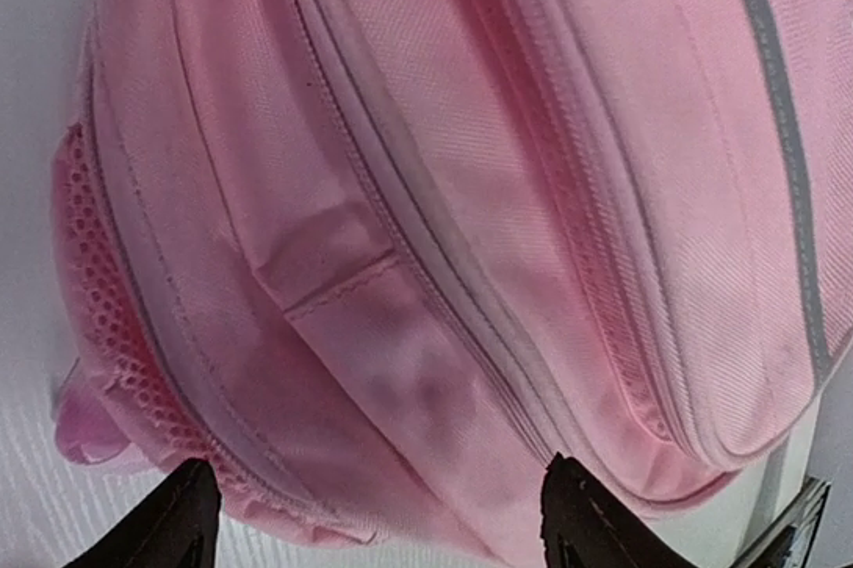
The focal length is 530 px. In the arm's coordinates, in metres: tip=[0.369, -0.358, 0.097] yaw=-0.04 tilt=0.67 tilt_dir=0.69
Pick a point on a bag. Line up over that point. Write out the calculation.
Bag: pixel (403, 66)
Going straight down, the gripper lands at: (278, 387)
Gap right in the image: about 0.023 m
Gap up in the image: about 0.089 m
Image right, in the arm's axes = (cos(yaw), sin(yaw)) = (cos(-0.04), sin(-0.04)) = (0.999, -0.040)
Image up, in the arm's axes = (-sin(yaw), cos(yaw)) = (0.040, 0.999)
Move = gap right * image right + gap up * image up = 0.023 * (0.999, -0.040) + 0.089 * (0.040, 0.999) = (0.027, 0.088) m
Target = tip + move = (0.369, -0.358) + (0.027, 0.088) = (0.396, -0.270) m
Distance to move = sqrt(0.027^2 + 0.088^2) = 0.092 m
Already lined up (within 0.02 m)? 0.092 >= 0.02, so no
